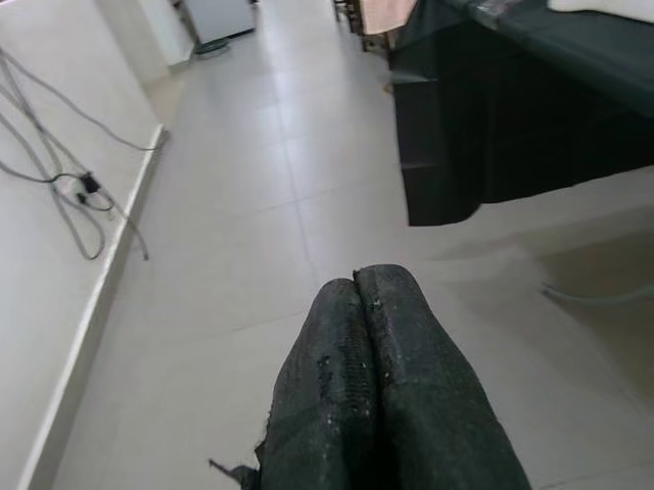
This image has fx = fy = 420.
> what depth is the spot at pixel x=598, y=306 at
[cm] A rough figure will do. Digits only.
89
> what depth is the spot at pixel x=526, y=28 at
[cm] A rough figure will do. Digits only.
41
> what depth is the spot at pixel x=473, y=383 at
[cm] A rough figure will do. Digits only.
6
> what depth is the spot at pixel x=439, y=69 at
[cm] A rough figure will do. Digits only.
68
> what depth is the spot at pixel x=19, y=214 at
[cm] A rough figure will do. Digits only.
103
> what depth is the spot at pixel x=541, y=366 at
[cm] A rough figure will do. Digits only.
84
